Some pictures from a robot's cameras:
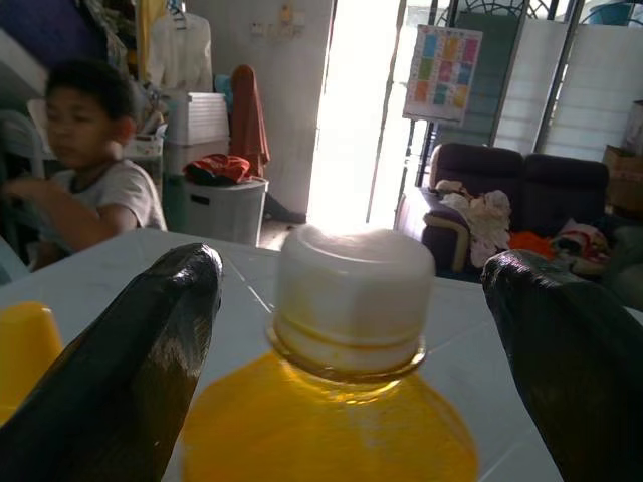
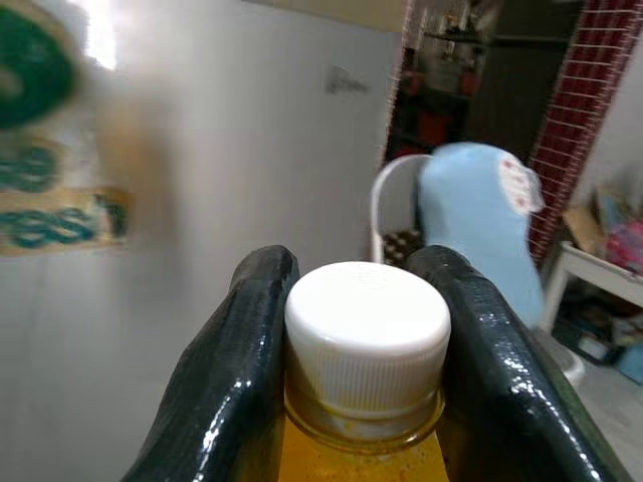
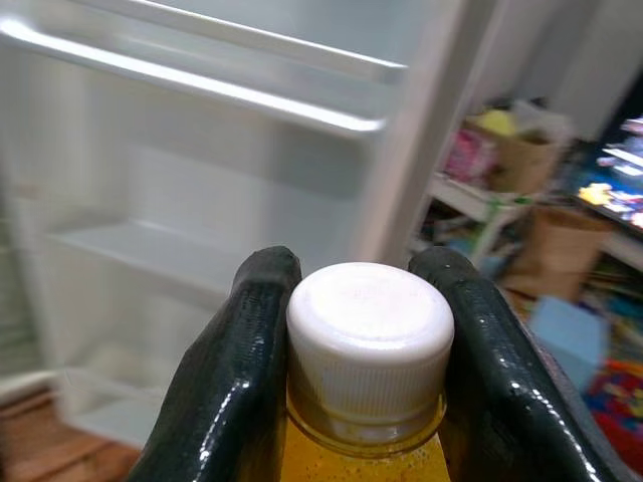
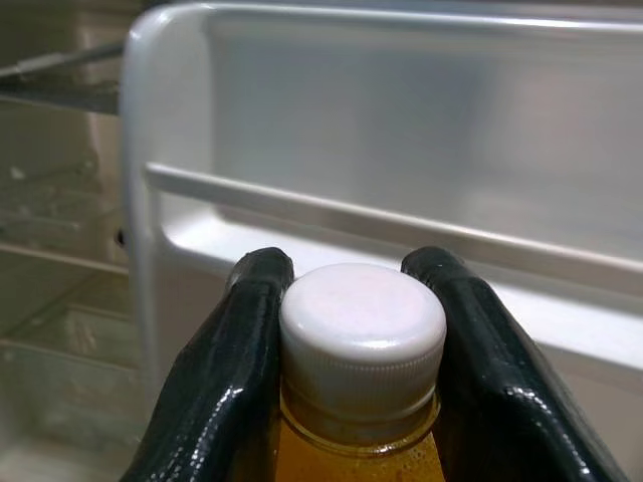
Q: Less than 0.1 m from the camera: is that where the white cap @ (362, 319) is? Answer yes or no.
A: Yes.
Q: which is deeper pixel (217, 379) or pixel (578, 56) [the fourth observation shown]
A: Pixel (578, 56).
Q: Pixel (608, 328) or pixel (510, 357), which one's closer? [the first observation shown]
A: Pixel (608, 328).
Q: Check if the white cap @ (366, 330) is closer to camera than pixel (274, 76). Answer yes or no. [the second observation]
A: Yes.
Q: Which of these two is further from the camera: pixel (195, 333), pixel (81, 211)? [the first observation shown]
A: Pixel (81, 211).
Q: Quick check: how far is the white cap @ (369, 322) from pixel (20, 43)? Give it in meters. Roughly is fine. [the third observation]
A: Approx. 0.49 m.
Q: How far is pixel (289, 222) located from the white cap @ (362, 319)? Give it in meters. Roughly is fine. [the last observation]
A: Approx. 0.15 m.
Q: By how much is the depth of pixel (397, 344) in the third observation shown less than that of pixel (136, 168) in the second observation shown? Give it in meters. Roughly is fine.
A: 0.23 m.
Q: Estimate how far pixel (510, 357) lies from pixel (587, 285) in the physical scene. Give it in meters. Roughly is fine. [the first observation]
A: Approx. 0.02 m.
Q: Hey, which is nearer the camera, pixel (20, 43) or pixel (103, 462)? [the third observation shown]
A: Pixel (20, 43).
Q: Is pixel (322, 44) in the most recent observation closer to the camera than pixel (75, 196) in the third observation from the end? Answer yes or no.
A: Yes.
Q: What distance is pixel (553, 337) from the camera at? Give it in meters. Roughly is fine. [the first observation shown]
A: Approx. 0.07 m.
